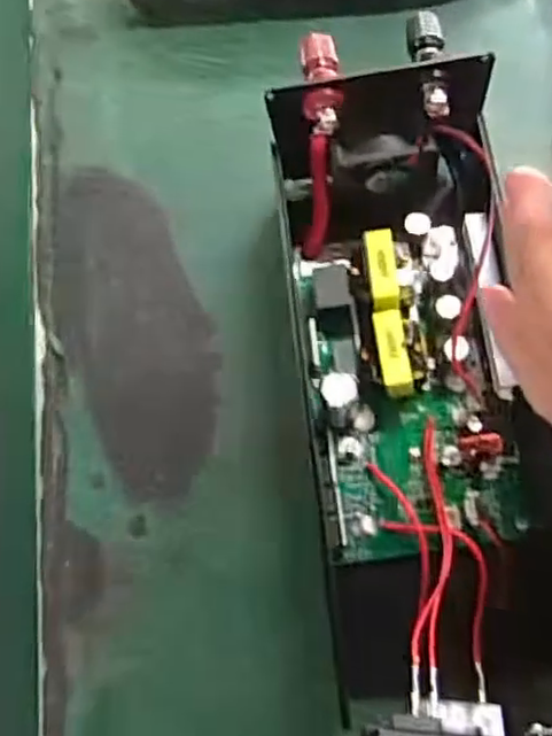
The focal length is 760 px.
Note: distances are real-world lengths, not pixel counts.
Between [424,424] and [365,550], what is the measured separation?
6.2 centimetres

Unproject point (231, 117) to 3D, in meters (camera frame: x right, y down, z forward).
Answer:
(-0.025, -0.139, 0.414)

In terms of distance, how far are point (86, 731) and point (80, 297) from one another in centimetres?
19.6

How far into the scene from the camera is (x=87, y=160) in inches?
16.34

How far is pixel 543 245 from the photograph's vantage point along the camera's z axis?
0.691ft

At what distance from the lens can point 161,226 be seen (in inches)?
15.76

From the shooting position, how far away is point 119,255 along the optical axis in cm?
39.6

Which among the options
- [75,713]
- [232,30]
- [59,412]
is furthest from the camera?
[232,30]

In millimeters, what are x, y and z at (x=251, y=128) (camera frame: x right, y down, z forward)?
(-13, -132, 411)

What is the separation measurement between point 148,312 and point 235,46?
0.166 m

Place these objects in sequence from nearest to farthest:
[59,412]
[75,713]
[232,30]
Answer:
[75,713] → [59,412] → [232,30]

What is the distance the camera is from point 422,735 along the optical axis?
0.255m

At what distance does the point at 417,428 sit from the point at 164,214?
0.566 ft

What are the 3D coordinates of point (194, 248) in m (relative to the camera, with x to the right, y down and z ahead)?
(-0.042, -0.063, 0.397)

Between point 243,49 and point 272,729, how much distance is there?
34.6 cm

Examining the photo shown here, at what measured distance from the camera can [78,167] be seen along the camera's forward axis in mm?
414

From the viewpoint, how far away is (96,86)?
1.400 ft

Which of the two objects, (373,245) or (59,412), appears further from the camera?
(59,412)

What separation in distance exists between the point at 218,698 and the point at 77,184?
0.866ft

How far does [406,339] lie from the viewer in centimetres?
33.4

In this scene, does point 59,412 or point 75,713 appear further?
point 59,412

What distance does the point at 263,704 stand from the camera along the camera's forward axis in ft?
1.140

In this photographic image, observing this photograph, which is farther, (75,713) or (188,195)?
(188,195)
